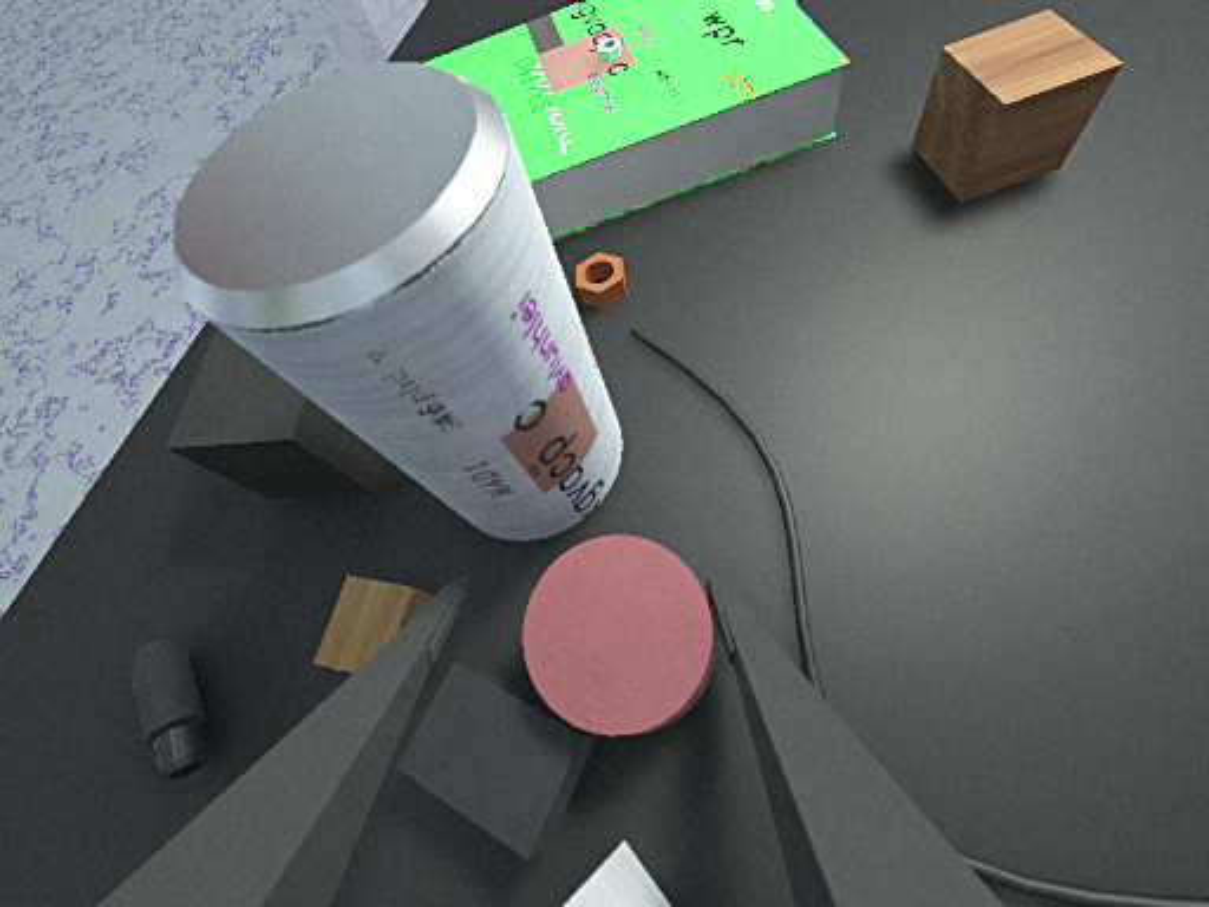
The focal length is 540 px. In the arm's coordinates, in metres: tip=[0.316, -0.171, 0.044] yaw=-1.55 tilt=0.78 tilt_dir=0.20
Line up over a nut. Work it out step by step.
Nut: pixel (598, 272)
Going straight down, the gripper lands at: (596, 589)
Offset right in the image ≈ 0.000 m
Offset up in the image ≈ 0.134 m
Image right, in the arm's axes = (cos(yaw), sin(yaw)) = (cos(-1.55), sin(-1.55)) = (0.021, -1.000)
Image up, in the arm's axes = (-sin(yaw), cos(yaw)) = (1.000, 0.021)
Move = offset right × image right + offset up × image up = 0.000 × (0.021, -1.000) + 0.134 × (1.000, 0.021) = (0.134, 0.003) m
Target = tip + move = (0.316, -0.171) + (0.134, 0.003) = (0.450, -0.168) m
Length of the move = √(0.134² + 0.003²) = 0.134 m
Lined up before moving (within 0.02 m)? 0.134 ≥ 0.02, so no
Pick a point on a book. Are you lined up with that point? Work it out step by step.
Book: pixel (655, 100)
Going straight down, the gripper lands at: (596, 589)
Offset right in the image ≈ 0.030 m
Offset up in the image ≈ 0.198 m
Image right, in the arm's axes = (cos(yaw), sin(yaw)) = (cos(-1.55), sin(-1.55)) = (0.021, -1.000)
Image up, in the arm's axes = (-sin(yaw), cos(yaw)) = (1.000, 0.021)
Move = offset right × image right + offset up × image up = 0.030 × (0.021, -1.000) + 0.198 × (1.000, 0.021) = (0.199, -0.026) m
Target = tip + move = (0.316, -0.171) + (0.199, -0.026) = (0.515, -0.197) m
Length of the move = √(0.199² + (-0.026)²) = 0.201 m
Lined up (within 0.02 m)? 0.201 ≥ 0.02, so no
